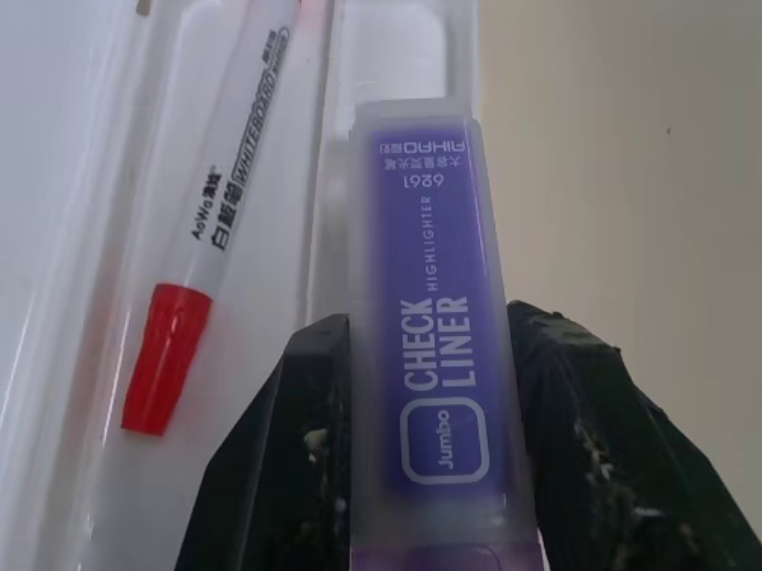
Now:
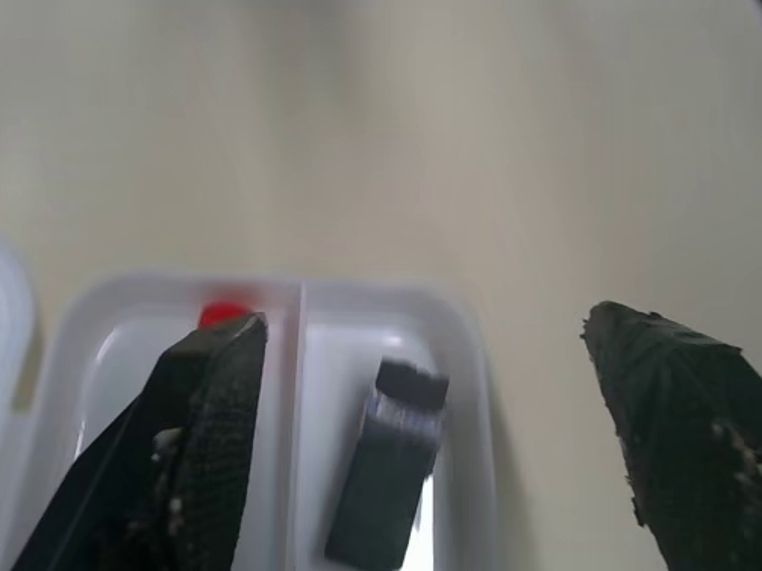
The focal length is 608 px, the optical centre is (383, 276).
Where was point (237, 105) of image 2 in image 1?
out of view
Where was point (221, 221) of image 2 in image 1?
out of view
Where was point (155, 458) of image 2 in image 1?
on the gripper
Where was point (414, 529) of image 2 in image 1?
hidden
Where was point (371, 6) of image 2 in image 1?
out of view
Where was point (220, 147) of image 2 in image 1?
out of view
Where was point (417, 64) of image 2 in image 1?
out of view
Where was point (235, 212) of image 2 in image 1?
out of view
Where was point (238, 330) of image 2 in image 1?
on the gripper
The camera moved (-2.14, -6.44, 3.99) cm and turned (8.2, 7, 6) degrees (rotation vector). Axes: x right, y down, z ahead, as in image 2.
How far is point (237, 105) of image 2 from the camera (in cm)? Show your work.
In image 1: out of view, so can't triangulate
Depth ~ 19.9 cm
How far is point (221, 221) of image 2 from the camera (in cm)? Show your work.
In image 1: out of view, so can't triangulate
Depth ~ 17.6 cm
